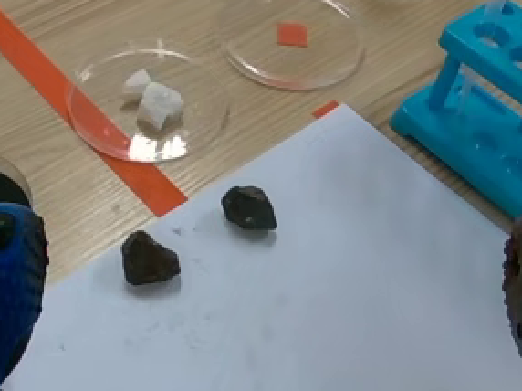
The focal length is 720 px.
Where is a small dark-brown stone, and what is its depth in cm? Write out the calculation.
Position in the image: (150, 264)
Opposite edges: (124, 260), (174, 253)
Span in the image = √((174 - 124)² + (260 - 253)²) = 50 px
Real span ≈ 2.4 cm
Distance = focal length × real span / span in the image = 720 × 2.4 / 50 = 34.6 cm
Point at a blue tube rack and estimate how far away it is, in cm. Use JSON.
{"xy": [521, 167], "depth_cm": 38.7}
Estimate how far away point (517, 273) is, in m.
0.116
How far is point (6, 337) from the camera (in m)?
0.111
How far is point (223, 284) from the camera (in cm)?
34.8
